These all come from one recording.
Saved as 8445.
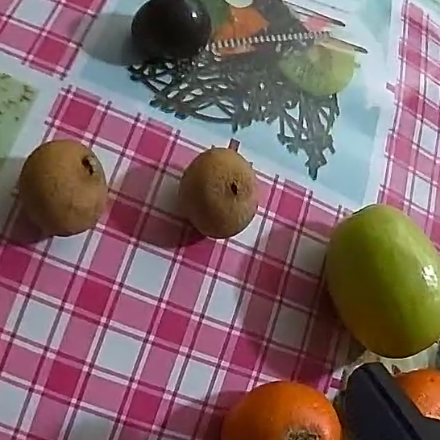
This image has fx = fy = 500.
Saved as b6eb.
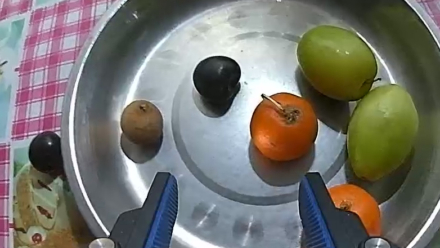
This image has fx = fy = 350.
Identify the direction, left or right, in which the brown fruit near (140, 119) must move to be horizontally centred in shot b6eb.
right
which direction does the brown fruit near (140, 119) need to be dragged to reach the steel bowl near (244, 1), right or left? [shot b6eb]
right
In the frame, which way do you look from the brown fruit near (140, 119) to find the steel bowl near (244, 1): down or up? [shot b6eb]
up
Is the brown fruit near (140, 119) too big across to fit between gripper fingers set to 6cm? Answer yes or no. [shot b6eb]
no
